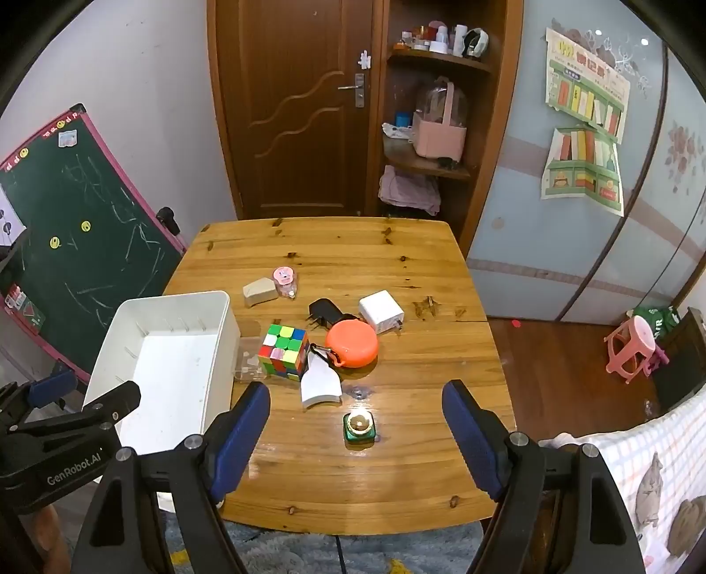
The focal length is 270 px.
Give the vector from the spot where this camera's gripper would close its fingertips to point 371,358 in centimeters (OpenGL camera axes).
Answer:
(2.0, -2.8, -25.4)

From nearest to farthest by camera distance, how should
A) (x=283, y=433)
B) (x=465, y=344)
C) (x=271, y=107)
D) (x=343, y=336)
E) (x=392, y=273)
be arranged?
(x=283, y=433) → (x=343, y=336) → (x=465, y=344) → (x=392, y=273) → (x=271, y=107)

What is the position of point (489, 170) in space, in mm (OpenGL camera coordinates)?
(431, 464, -723)

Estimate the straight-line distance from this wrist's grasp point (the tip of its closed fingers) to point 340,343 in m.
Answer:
0.251

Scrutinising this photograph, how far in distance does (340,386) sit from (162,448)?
302mm

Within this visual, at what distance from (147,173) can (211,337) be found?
895 millimetres

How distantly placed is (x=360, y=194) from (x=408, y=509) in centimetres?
157.5

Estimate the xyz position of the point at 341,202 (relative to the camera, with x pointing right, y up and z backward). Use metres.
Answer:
(-0.095, 0.681, -1.578)

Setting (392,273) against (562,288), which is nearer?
(392,273)

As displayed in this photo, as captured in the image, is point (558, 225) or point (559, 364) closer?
point (558, 225)

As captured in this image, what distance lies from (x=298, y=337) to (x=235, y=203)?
1.581 metres

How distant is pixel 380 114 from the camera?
43.74 inches

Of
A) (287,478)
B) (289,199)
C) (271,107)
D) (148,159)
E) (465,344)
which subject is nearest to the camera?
(287,478)

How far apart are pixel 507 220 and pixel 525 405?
0.807 meters

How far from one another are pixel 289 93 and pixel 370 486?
159.0 cm

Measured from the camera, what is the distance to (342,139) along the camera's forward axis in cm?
125.6

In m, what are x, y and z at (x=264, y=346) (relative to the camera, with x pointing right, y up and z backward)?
(-0.128, -0.047, -0.361)

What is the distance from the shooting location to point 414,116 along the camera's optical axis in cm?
91.8

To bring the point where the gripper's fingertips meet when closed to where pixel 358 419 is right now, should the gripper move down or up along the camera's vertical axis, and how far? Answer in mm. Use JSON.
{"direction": "down", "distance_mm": 93}

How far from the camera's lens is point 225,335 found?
0.353 m

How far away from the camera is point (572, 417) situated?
952 millimetres

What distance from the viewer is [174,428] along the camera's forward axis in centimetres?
32.3

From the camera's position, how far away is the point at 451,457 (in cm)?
31.8

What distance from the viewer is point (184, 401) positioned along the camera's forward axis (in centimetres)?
35.4

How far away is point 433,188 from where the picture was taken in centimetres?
117.0

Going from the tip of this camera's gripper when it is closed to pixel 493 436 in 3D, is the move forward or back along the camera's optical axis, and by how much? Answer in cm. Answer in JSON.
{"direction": "back", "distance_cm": 5.5}

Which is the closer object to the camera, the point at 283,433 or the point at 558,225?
the point at 283,433
